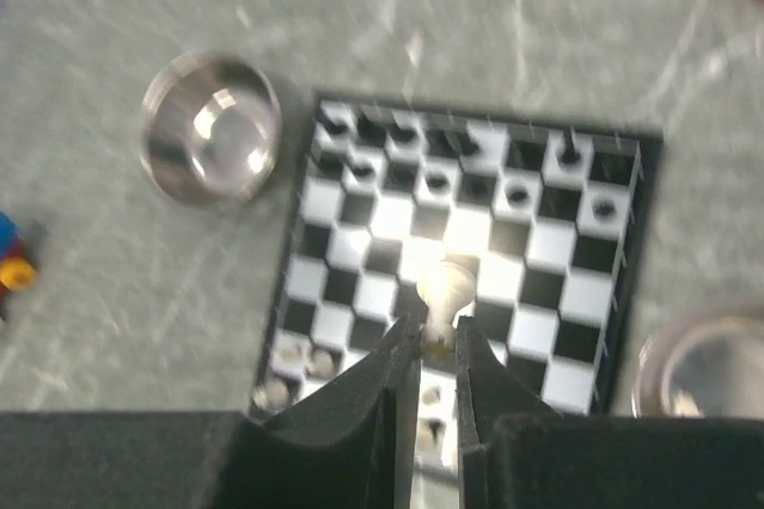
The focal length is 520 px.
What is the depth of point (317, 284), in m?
0.42
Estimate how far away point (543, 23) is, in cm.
41.0
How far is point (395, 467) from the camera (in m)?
0.09
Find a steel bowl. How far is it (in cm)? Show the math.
Location: (211, 104)
Opposite edges: (210, 205), (213, 54)
Apparent size = √((213 − 210)² + (205 − 54)²) = 151 px
True size ≈ 13.0 cm
Depth = focal length × true size / apparent size = 520 × 13.0 / 151 = 44.8 cm
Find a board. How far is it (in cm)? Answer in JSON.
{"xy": [502, 194], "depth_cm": 39.1}
